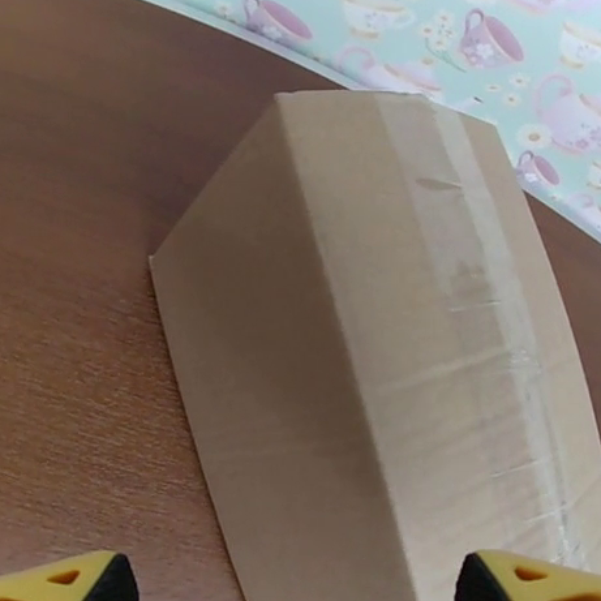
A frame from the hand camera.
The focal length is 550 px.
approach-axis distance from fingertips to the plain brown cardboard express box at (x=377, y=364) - 9.2 cm
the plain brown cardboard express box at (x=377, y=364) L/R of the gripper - right
